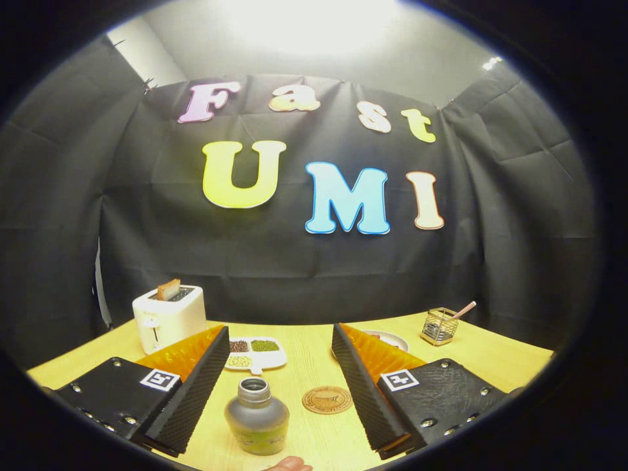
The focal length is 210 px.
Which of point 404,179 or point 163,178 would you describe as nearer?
point 163,178

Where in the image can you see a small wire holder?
(439, 326)

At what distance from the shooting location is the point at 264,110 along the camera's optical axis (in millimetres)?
777

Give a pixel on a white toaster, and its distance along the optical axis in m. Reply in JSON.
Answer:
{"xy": [169, 318], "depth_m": 0.297}

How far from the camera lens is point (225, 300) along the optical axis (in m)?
0.649

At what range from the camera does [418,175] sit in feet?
3.004

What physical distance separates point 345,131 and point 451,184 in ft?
2.134

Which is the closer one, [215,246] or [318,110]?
[215,246]

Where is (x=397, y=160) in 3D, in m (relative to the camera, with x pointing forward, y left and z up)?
(0.896, -0.398, 0.398)

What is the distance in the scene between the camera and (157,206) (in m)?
0.613

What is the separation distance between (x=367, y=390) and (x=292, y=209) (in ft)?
2.304

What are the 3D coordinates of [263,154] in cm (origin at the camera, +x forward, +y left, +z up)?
(73.9, 18.1, 35.1)

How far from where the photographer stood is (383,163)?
0.871 meters

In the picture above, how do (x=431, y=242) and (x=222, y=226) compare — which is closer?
(x=222, y=226)

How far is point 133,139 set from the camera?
0.589 metres

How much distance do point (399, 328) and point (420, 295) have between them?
1.022ft

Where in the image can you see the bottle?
(256,417)

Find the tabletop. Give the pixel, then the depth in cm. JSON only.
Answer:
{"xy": [311, 347], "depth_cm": 46.4}

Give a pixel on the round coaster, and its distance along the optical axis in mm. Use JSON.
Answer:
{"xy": [327, 400], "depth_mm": 258}

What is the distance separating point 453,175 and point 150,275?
59.69 inches

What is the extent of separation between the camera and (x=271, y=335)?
526mm

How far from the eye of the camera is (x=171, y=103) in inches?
25.59
